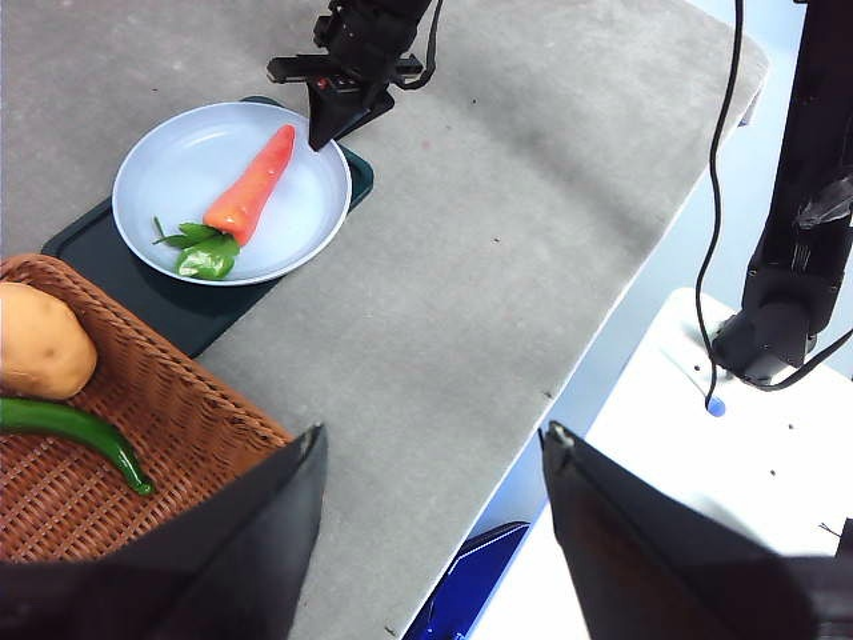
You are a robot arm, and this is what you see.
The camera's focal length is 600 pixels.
Along the direction of approach, how far does the basket at column 175, row 402 lie ahead of the tips? Give it in centimeters. Just the number. Answer: 26.3
By how much, and which way, is the basket at column 175, row 402 off to the side of the gripper? Give it in centimeters. Answer: left: 18.3
